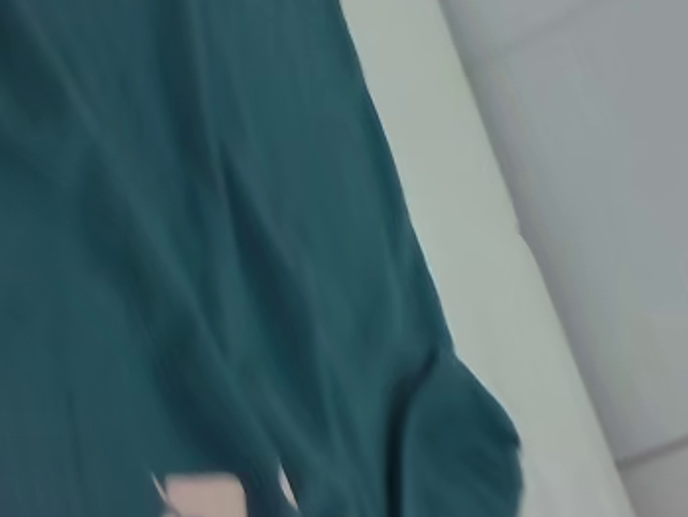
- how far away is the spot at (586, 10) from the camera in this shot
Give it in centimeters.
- 101.0 centimeters
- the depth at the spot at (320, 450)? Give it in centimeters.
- 40.2 centimeters
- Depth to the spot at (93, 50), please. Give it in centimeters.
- 39.9 centimeters
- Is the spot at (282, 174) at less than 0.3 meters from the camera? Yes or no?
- no
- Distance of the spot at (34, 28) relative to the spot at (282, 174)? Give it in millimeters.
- 176 millimeters
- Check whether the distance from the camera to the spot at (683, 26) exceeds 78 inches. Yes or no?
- no
